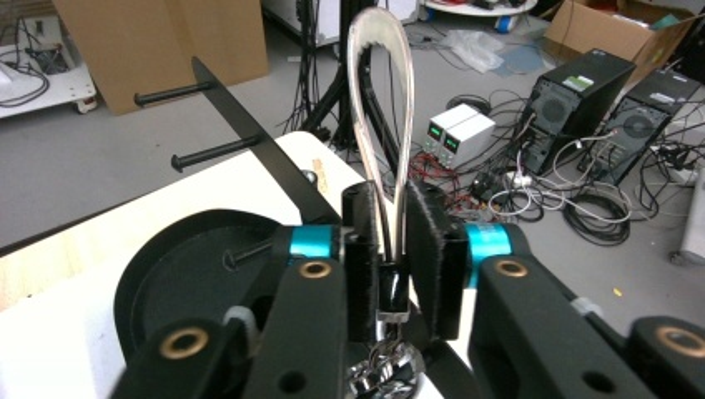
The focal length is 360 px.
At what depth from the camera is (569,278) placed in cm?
110.4

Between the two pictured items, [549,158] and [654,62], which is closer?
[549,158]

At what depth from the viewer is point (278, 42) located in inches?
83.10

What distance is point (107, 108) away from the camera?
1.597 m

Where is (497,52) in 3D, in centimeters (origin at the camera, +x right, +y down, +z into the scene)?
(86.6, -87.3, 213.9)

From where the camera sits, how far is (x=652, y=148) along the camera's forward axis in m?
1.496

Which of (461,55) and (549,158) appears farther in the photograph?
(461,55)

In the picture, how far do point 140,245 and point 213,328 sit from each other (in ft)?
1.259

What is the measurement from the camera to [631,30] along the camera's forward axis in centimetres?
173.0

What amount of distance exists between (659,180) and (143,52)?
2.124m

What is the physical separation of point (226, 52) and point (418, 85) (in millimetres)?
941

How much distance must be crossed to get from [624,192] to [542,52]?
1181mm

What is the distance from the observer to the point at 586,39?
188.9cm

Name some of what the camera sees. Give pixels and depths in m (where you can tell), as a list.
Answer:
- cardboard box (150, 42): 1.450 m
- flat black rack bar (250, 142)

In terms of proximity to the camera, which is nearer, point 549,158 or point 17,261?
point 17,261

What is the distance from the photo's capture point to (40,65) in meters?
1.595

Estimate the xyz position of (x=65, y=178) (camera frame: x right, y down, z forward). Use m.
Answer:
(-1.045, -0.074, 1.307)

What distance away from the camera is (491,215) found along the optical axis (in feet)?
4.095
